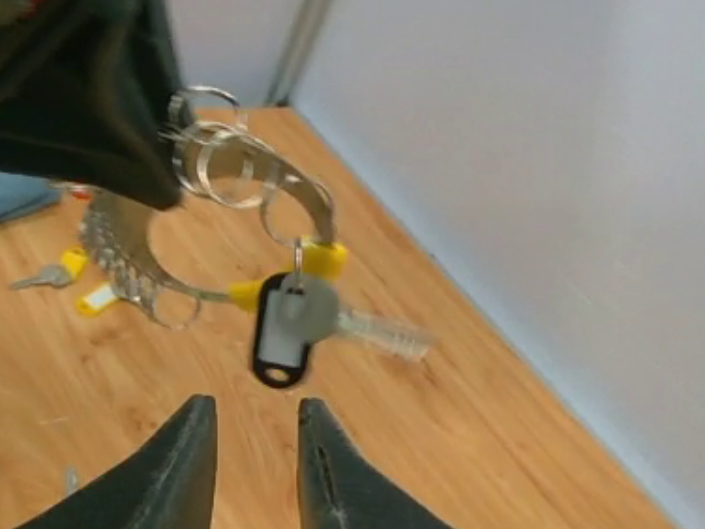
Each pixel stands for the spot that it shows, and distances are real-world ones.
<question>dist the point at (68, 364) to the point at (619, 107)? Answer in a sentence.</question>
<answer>I'd say 0.558 meters.</answer>
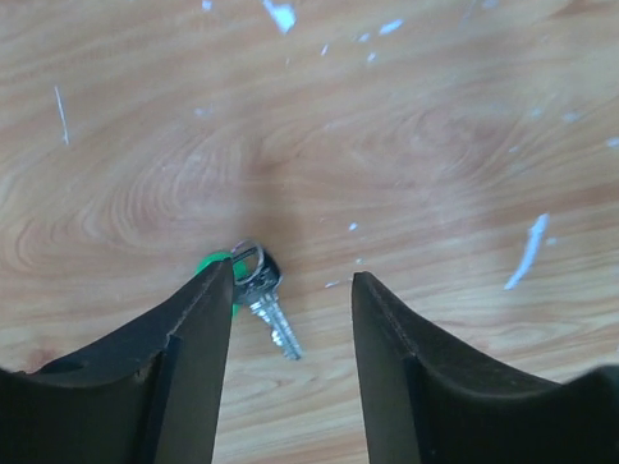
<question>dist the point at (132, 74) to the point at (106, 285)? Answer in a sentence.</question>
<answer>I'd say 0.087 meters.</answer>
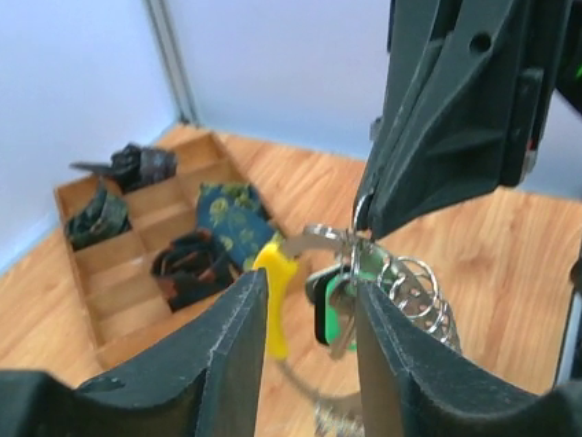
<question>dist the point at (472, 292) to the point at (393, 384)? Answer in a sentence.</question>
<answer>I'd say 0.585 meters.</answer>
